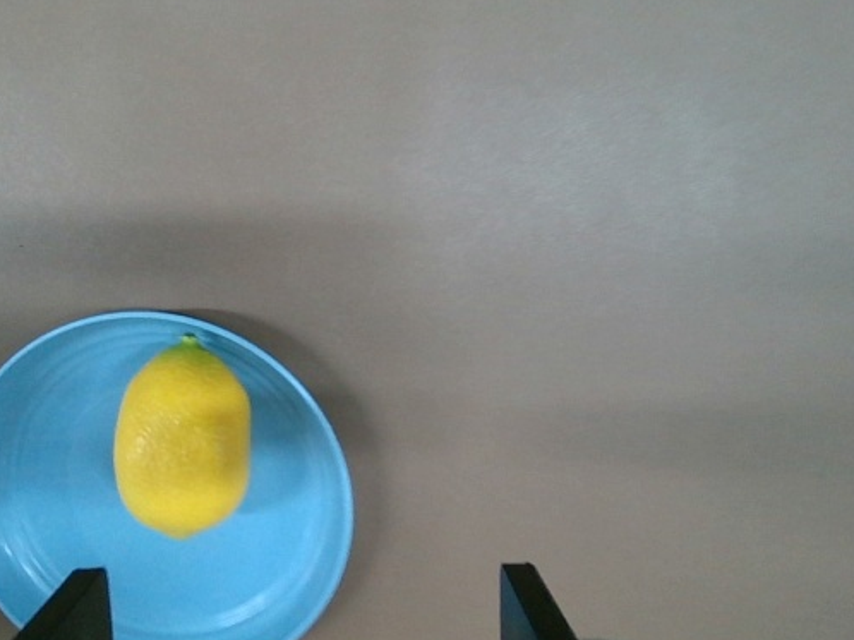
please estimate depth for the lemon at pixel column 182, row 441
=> About 28.1 centimeters.
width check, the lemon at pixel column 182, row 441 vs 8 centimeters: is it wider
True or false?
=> false
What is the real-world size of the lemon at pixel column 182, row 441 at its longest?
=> Roughly 9.0 centimeters.
